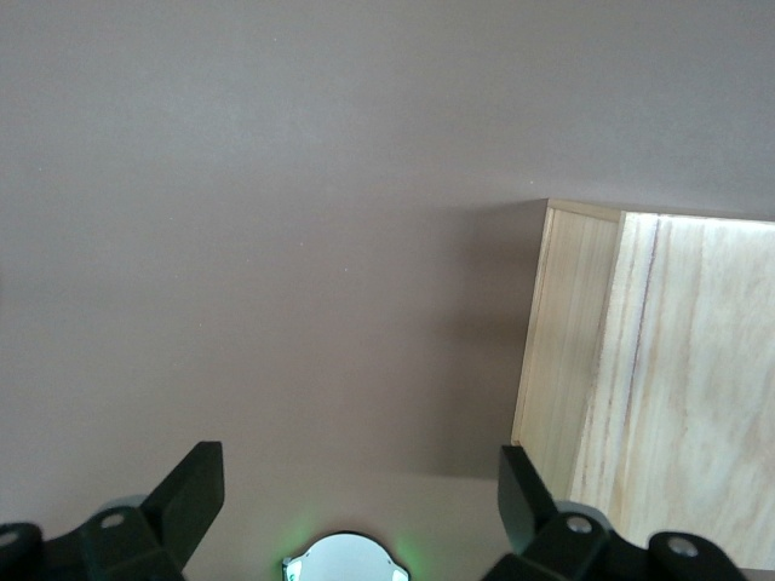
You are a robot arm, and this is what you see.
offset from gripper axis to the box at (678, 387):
271 mm to the right, 44 mm down.
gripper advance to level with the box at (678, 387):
256 mm.
